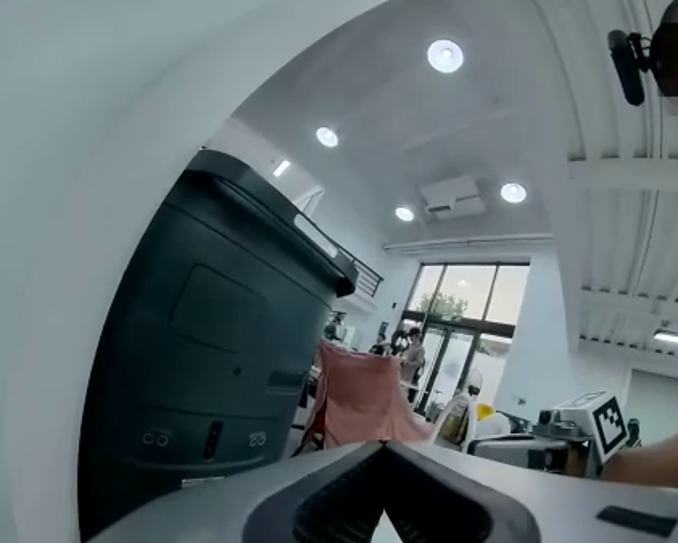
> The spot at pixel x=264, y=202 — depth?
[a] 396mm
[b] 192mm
a
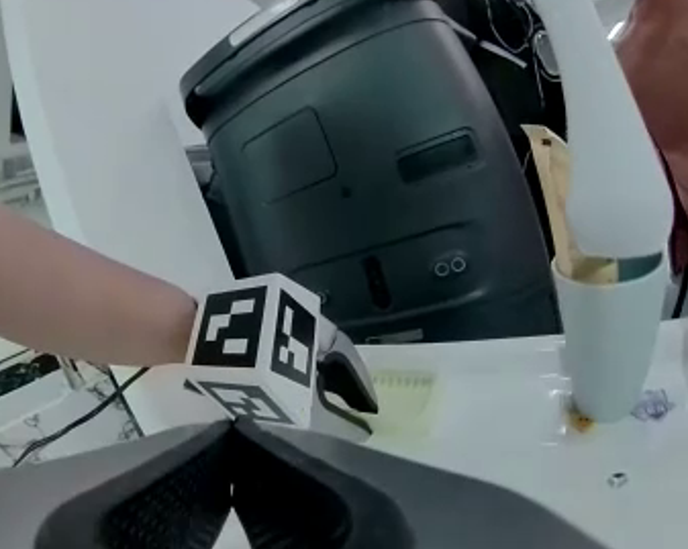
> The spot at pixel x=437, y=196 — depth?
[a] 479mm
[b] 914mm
a
